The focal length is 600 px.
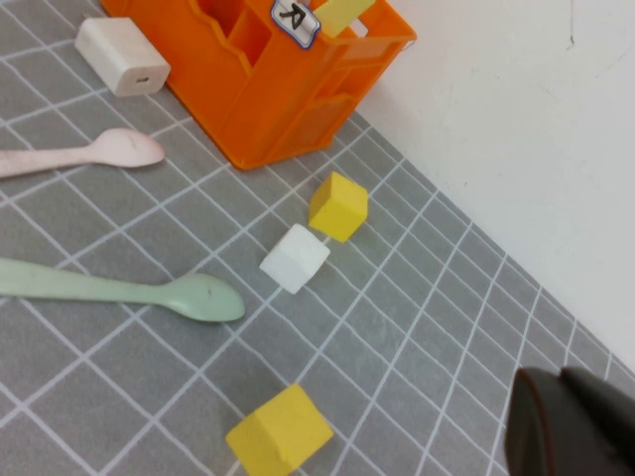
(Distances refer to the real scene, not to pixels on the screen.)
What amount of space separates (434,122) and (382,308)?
250 mm

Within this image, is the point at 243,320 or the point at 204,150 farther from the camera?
the point at 204,150

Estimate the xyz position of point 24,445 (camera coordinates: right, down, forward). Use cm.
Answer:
(-13.0, 8.7, 27.2)

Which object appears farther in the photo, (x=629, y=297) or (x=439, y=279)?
(x=629, y=297)

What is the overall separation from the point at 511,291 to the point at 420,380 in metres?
0.202

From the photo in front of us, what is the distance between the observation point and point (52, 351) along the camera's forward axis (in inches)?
12.01

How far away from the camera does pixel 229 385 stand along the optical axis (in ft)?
1.148

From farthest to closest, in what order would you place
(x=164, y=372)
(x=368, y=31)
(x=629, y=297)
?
1. (x=629, y=297)
2. (x=368, y=31)
3. (x=164, y=372)

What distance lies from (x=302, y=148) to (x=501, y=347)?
24.7cm

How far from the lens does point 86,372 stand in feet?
1.013

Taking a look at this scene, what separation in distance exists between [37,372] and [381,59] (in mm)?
343

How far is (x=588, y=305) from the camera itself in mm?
633

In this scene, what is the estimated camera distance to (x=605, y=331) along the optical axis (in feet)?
2.082

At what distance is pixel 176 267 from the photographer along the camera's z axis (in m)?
0.381

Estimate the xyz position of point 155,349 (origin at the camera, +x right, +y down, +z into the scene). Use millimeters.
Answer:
(-89, 54, 337)

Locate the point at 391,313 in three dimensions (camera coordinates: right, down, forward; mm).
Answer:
(60, 49, 474)

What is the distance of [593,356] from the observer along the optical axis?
0.611 meters

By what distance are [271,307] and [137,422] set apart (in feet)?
0.412

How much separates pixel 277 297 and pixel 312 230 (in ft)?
0.287

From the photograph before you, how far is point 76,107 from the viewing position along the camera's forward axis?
42.0 cm

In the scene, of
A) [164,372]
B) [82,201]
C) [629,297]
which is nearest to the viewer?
[164,372]

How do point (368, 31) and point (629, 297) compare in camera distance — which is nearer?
point (368, 31)

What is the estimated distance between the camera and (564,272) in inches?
24.80
